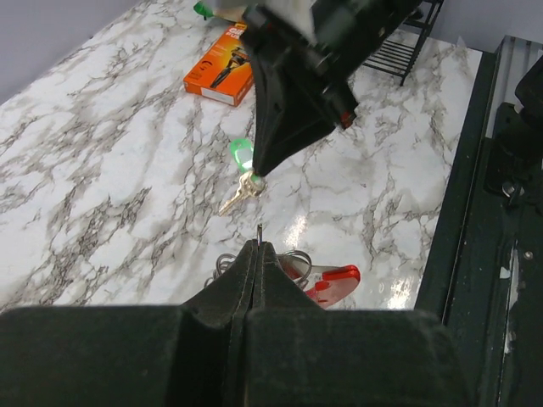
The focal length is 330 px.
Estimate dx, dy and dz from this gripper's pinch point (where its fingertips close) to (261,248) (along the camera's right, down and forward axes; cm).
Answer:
(0.1, -0.2, -1.5)

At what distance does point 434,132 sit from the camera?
1.742 feet

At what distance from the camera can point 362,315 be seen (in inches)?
1.31

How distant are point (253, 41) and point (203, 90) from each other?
34.9 cm

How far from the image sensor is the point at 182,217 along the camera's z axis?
17.42 inches

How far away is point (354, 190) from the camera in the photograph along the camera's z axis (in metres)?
0.470

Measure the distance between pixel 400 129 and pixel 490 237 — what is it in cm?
21.0

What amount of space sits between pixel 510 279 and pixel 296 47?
1.262ft

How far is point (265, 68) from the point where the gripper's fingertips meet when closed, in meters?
0.136

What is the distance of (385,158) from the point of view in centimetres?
50.2

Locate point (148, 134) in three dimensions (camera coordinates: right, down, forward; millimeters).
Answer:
(-196, -115, 520)

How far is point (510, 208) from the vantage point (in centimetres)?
45.6

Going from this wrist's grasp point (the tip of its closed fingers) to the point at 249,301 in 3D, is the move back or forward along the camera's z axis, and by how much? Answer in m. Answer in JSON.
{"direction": "back", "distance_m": 0.066}

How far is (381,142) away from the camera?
51.7 cm

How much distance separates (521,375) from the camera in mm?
346

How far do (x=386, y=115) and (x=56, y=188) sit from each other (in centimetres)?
51.7

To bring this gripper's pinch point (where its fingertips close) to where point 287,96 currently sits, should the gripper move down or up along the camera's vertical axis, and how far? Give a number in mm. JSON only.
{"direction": "up", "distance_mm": 99}

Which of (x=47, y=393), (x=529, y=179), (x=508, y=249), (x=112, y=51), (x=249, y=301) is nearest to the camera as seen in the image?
(x=47, y=393)

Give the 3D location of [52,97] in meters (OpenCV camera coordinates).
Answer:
(-0.380, -0.190, 0.563)

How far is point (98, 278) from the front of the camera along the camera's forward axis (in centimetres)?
39.7

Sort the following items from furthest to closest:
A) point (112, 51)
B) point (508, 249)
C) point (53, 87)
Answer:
1. point (112, 51)
2. point (53, 87)
3. point (508, 249)

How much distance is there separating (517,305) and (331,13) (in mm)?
384

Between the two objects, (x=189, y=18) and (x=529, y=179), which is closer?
(x=529, y=179)

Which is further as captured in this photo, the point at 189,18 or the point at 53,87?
the point at 189,18

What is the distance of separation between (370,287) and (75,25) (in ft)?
2.299

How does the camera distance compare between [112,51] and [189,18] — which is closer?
[112,51]

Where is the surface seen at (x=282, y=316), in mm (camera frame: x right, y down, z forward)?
(1, 11, 33)
